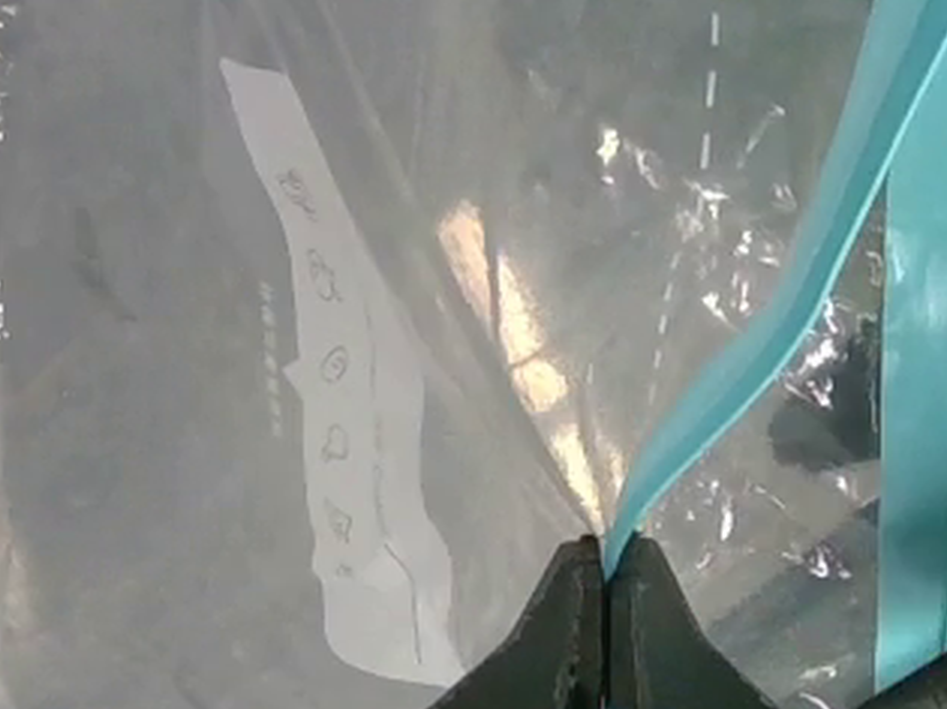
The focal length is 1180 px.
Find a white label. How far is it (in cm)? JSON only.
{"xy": [380, 560], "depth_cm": 33.8}
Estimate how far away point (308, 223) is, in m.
0.309
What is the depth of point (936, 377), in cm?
15.8
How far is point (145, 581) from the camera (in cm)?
30.8
